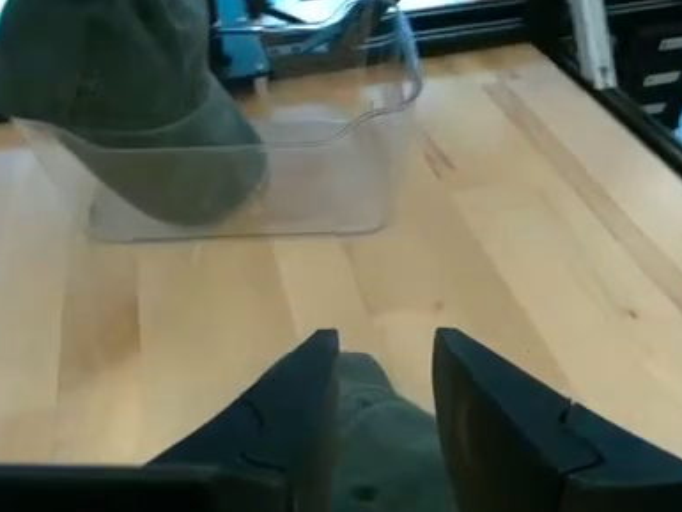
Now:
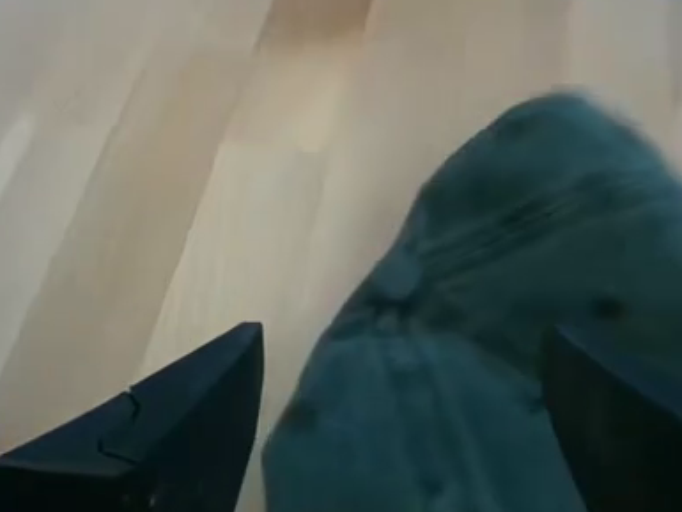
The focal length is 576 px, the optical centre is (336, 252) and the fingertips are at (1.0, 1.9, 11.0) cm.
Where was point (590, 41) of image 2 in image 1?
[303, 291]
